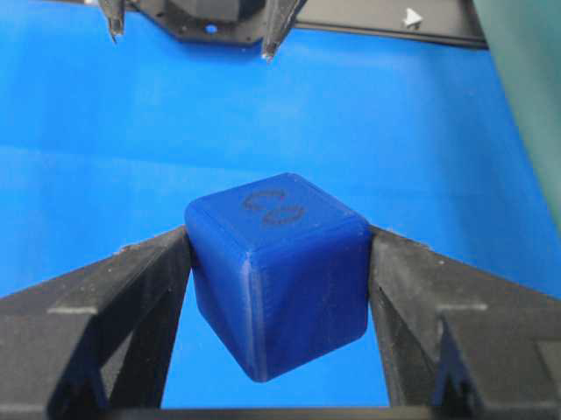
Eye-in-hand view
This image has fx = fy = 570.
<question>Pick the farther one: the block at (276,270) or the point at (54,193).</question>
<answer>The point at (54,193).</answer>
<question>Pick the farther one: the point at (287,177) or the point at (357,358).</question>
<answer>The point at (357,358).</answer>
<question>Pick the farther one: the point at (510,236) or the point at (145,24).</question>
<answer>The point at (145,24).</answer>
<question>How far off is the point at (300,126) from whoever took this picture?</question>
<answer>24.2in.</answer>
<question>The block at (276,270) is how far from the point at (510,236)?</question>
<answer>19.4in.</answer>
